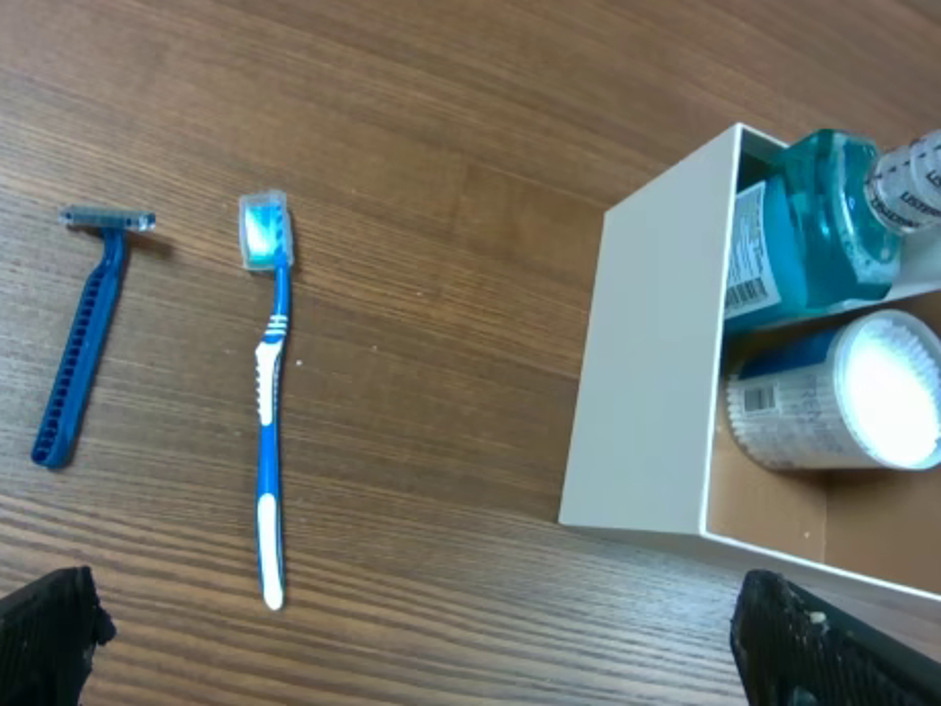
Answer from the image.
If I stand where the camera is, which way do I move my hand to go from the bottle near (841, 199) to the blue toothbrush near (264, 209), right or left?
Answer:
left
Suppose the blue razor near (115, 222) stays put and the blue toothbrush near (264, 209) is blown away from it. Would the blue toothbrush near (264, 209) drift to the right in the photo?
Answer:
yes
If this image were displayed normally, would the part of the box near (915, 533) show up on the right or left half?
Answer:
right
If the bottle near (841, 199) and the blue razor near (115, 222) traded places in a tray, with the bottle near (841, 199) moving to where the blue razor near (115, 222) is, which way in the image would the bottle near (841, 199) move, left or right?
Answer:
left
